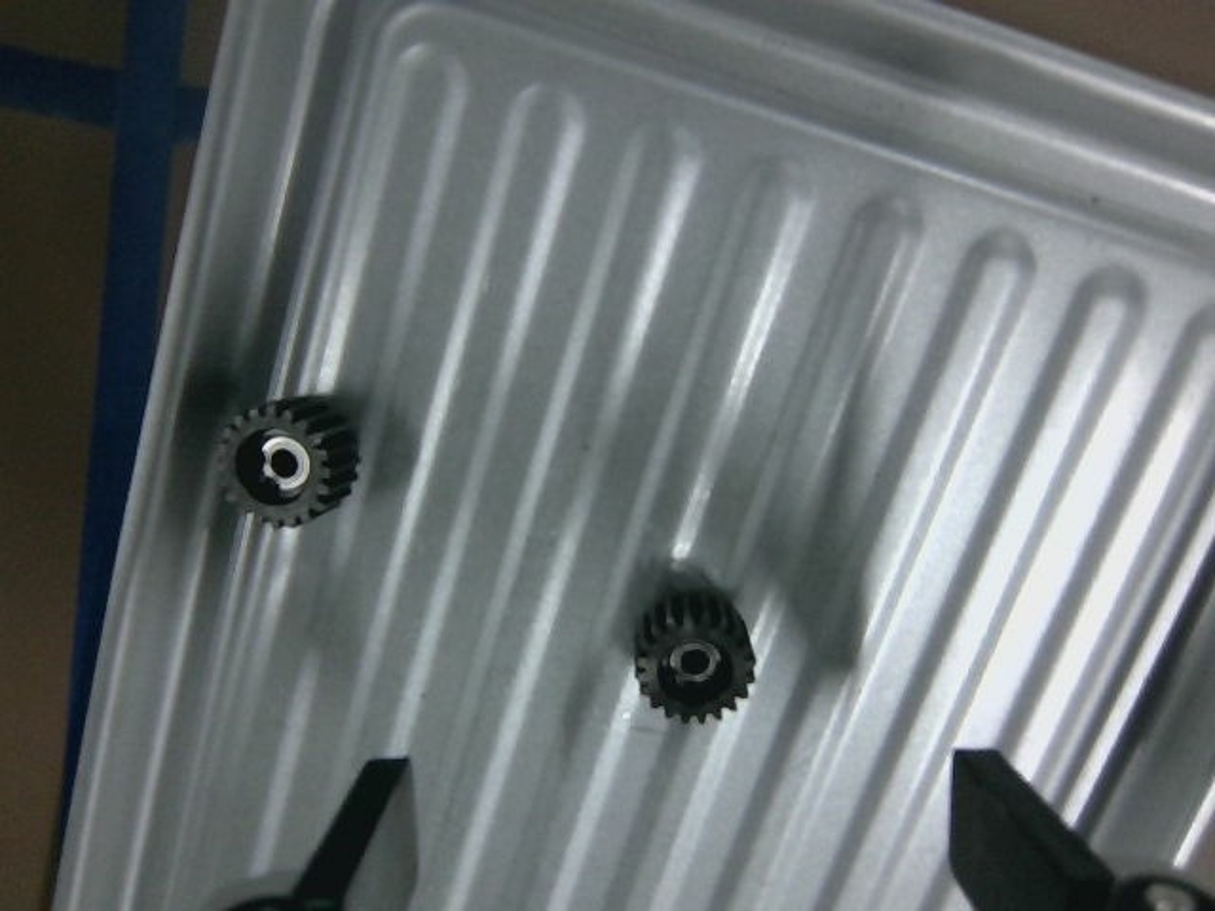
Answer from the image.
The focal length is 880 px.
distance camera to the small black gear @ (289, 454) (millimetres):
152
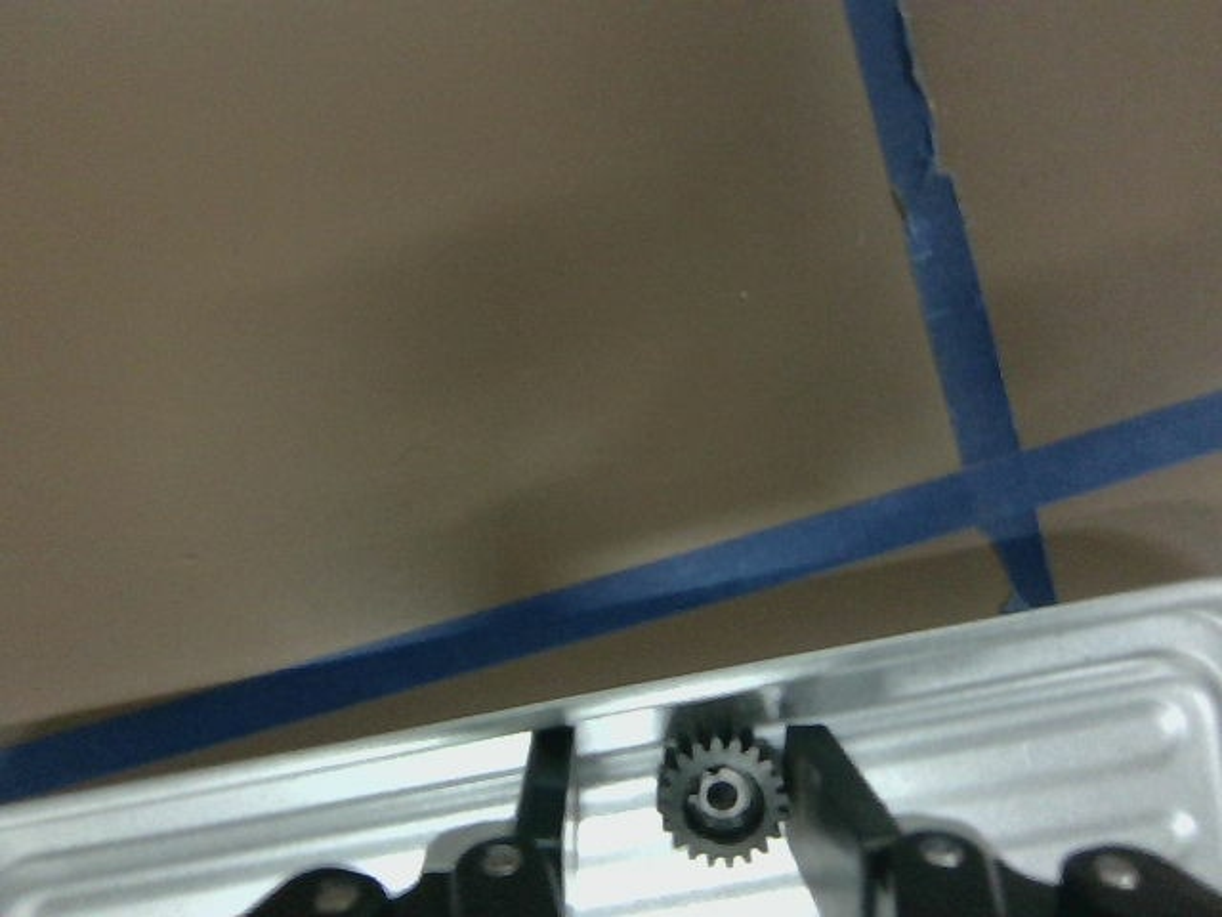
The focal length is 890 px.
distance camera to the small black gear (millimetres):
147
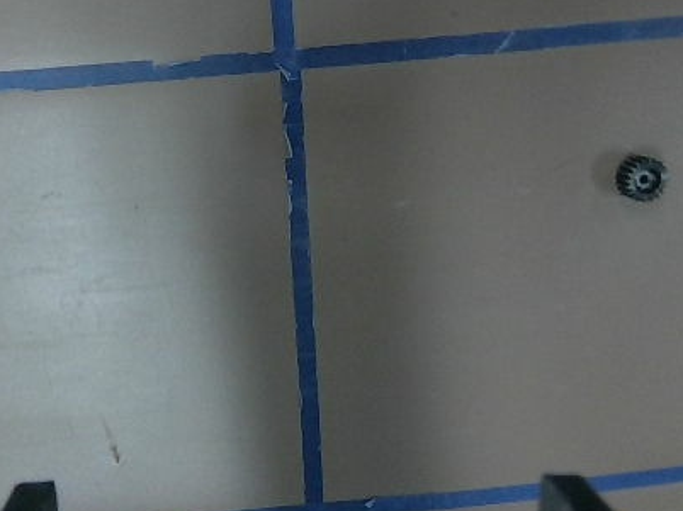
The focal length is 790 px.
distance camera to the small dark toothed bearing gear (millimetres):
385
